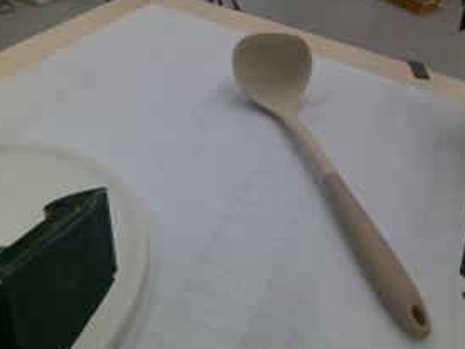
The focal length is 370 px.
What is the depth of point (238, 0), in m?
2.386
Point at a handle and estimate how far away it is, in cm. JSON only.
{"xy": [381, 263], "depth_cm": 24.2}
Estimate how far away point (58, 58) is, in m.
0.398
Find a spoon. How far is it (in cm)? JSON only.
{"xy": [272, 54], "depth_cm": 36.7}
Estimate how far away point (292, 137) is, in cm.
35.7
